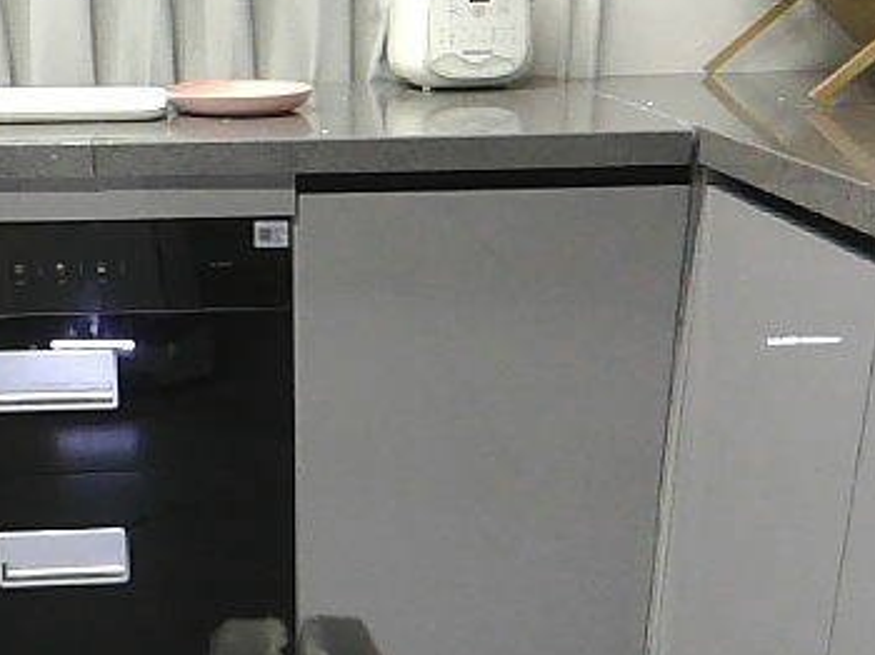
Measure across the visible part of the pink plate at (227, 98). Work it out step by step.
Physical span ≈ 17.1 cm
Endpoints: (171, 98), (306, 98)
Span in the image = 306 - 171 = 135 px
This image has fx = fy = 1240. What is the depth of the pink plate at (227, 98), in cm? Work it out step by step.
Depth = focal length * physical span / span in the image = 1240 * 17.1 / 135 = 157.1 cm
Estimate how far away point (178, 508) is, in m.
1.558
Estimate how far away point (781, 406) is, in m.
1.198
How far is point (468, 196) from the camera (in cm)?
143.0
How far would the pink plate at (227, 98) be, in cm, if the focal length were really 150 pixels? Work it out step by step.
Depth = focal length * physical span / span in the image = 150 * 17.1 / 135 = 19.0 cm
